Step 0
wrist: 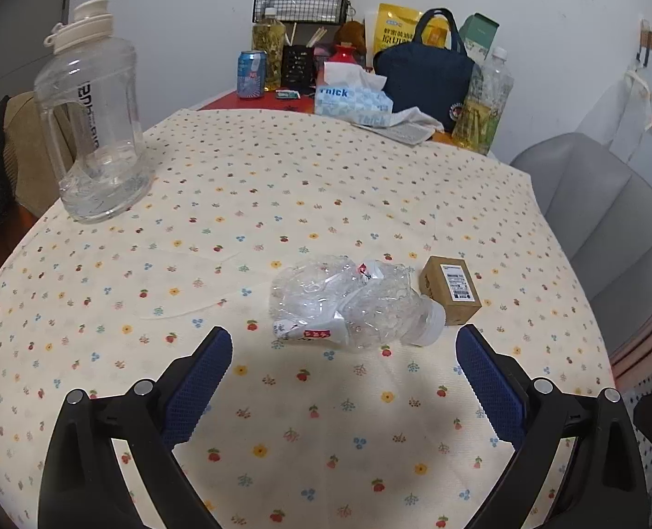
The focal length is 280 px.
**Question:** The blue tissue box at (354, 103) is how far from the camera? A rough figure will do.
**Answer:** ~0.43 m.

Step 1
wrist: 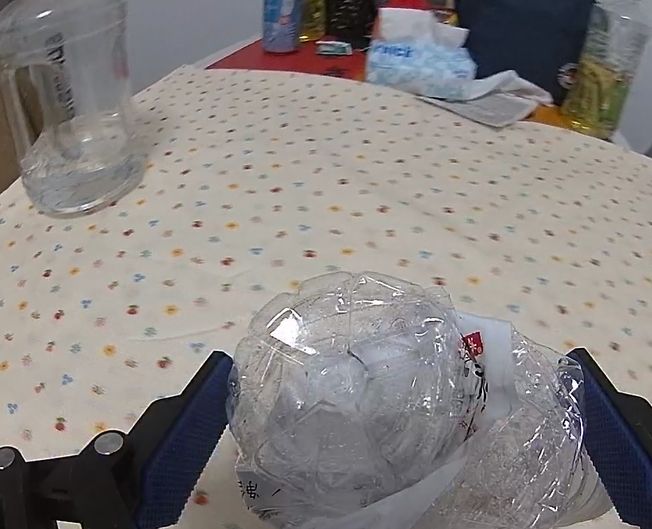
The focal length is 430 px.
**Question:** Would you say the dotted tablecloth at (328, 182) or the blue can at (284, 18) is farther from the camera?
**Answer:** The blue can.

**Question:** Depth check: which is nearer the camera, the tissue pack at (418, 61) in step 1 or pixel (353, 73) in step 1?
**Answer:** The tissue pack at (418, 61) in step 1.

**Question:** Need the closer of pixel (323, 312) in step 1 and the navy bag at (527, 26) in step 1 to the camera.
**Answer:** Pixel (323, 312) in step 1.

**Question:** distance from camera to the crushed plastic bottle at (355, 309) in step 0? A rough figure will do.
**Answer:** ~0.15 m.

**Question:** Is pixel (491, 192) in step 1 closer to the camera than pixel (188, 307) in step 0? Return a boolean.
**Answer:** False

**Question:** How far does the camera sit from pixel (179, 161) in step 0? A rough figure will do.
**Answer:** ~0.31 m.

